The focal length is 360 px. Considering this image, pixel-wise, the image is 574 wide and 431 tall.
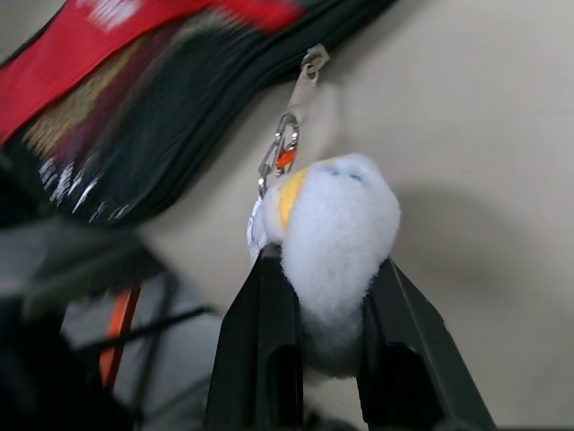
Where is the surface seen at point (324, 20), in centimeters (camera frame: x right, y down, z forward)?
(1.6, -7.7, 13.8)

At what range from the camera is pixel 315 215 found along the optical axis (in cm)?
6.7

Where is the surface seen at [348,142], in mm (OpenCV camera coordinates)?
(27, -30, 144)

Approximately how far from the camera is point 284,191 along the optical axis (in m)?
0.08

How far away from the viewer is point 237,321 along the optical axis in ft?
0.21

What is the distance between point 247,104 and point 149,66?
0.164 ft

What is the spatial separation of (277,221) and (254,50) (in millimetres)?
96

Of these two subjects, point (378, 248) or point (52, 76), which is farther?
point (52, 76)

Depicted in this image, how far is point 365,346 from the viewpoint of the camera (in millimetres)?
65

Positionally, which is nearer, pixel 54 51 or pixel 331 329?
pixel 331 329

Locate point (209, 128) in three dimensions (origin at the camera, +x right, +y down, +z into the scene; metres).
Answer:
(-0.031, -0.037, 0.151)

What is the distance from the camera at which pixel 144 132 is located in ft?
0.52

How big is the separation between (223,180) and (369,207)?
10.6 centimetres

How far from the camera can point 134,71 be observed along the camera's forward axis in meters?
0.17

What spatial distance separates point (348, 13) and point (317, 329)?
0.12m

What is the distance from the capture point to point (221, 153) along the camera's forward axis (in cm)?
16.5

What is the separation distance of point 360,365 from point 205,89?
127 millimetres

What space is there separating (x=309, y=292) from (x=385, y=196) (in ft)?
0.08

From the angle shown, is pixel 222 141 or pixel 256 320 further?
pixel 222 141

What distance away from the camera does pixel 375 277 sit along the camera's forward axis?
0.220 ft

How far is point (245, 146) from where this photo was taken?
0.529 ft
